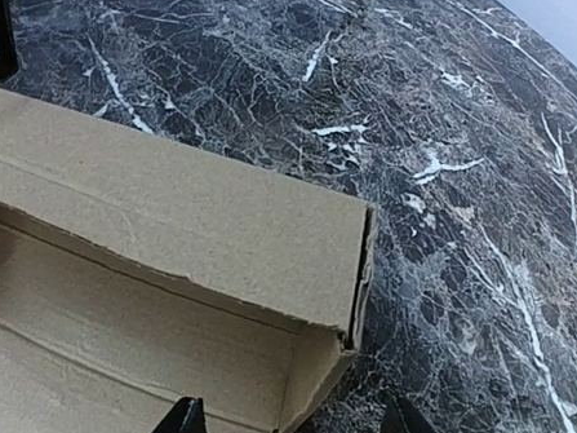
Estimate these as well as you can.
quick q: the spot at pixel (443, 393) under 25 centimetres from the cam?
yes

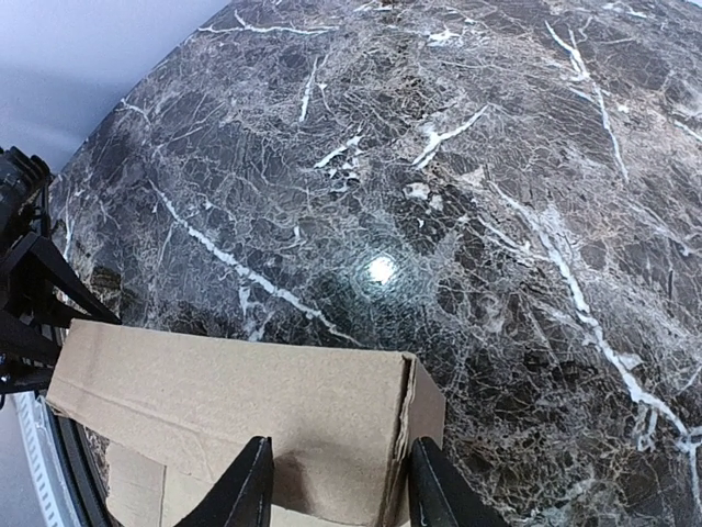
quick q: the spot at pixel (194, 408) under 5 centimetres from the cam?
no

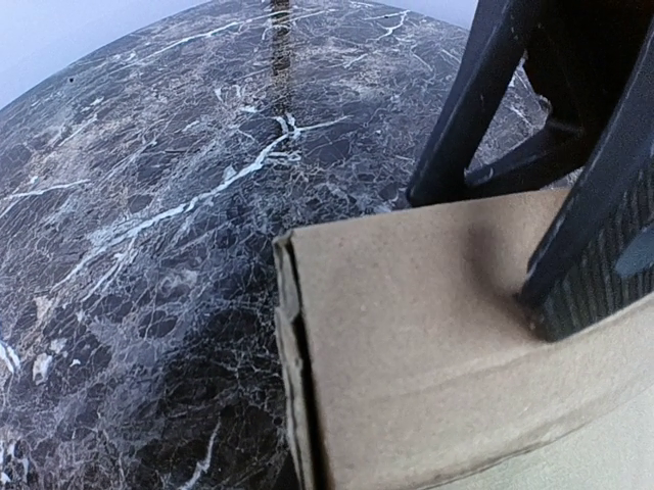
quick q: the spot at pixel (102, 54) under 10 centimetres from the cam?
no

